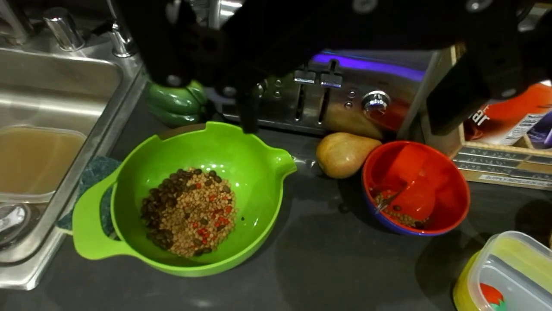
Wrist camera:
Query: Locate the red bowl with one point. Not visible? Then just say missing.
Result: <451, 203>
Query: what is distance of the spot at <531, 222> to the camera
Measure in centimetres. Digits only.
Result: 41.2
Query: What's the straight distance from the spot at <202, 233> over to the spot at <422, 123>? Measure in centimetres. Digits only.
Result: 32.4
